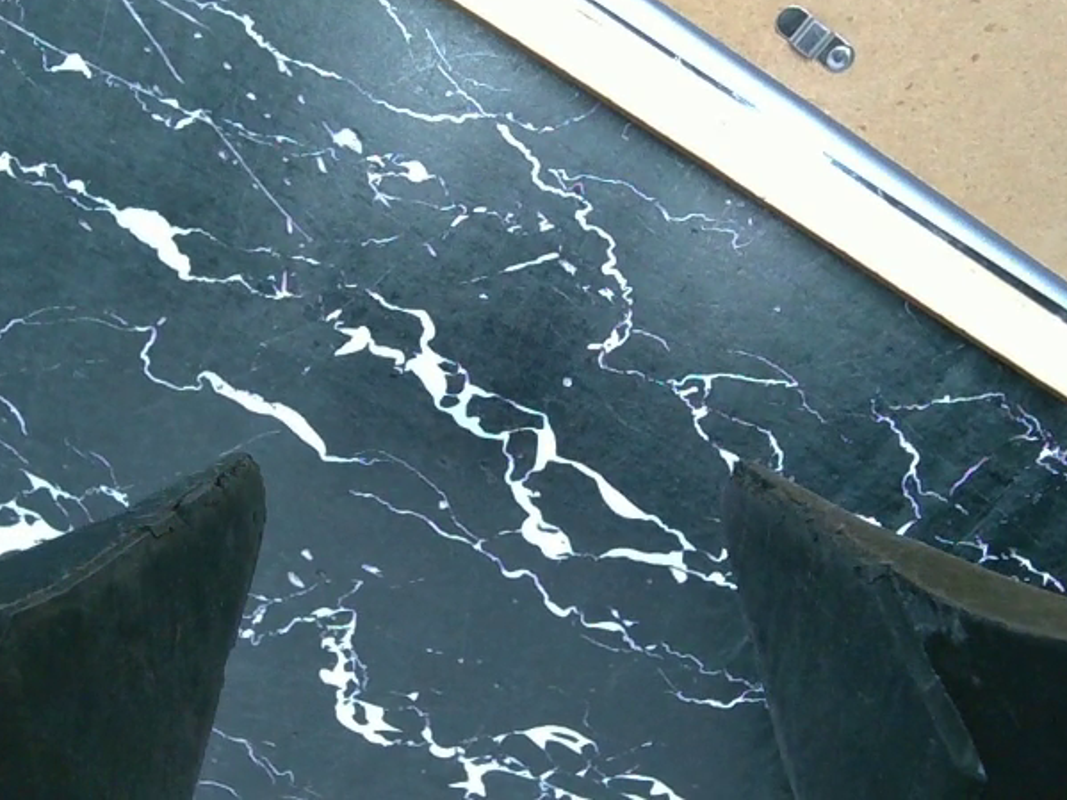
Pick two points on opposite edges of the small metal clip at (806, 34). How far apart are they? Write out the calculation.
Actual size ≈ 2.3 cm
Edge pixels: (779, 15), (848, 65)
Apparent size = √((848 - 779)² + (65 - 15)²) = 85 px
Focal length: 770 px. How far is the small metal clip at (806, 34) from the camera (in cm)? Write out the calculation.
Distance = focal length × actual size / apparent size = 770 × 2.3 / 85 = 20.8 cm
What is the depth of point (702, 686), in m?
0.289
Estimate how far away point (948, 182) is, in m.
0.216
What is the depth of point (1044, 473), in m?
0.259
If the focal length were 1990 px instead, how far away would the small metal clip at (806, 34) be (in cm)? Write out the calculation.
Distance = focal length × actual size / apparent size = 1990 × 2.3 / 85 = 53.8 cm
